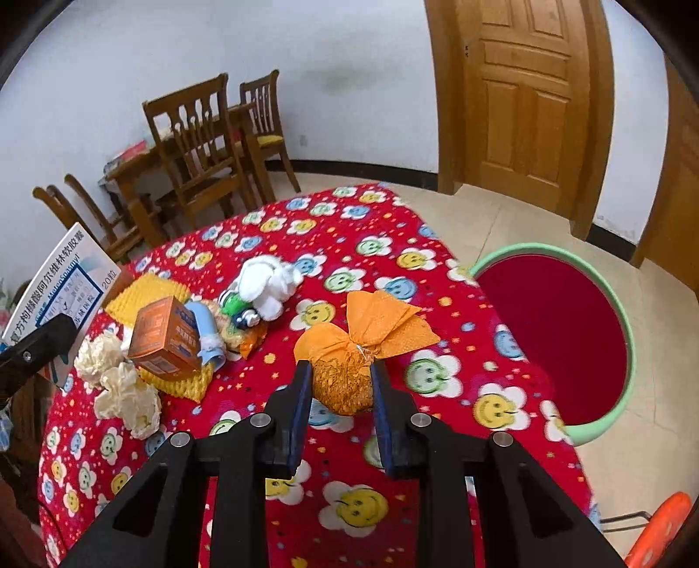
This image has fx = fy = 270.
how far the spot at pixel <413, 207> from the spot at pixel <226, 258>
[inches] Just the number.
53.1
Need to know if the spot at pixel <226, 258> is further from the camera than the spot at pixel <392, 340>. (Y/N)
Y
what is distance of the spot at pixel <413, 207> to the camera
[inches] Just the number.
57.4
please estimate depth for the spot at pixel <228, 130>
[inches] Just the number.
39.6
Let me know the depth of the spot at pixel <555, 230>. [inches] Just the number.
45.0
i need the depth for the spot at pixel <434, 308>
[inches] Just the number.
8.3
